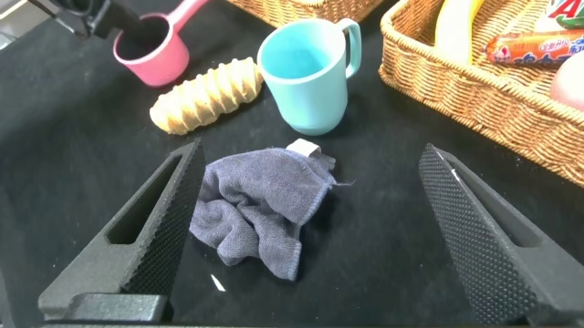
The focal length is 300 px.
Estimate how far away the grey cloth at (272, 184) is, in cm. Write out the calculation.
Actual size ≈ 13.6 cm
Edges: (225, 264), (300, 139)
Size in the image = sqrt((300 - 225)^2 + (264 - 139)^2) = 146 px
Depth = focal length * actual size / size in the image = 300 * 13.6 / 146 = 27.9 cm
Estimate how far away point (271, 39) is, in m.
0.276
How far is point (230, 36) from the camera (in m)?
0.448
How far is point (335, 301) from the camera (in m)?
0.244
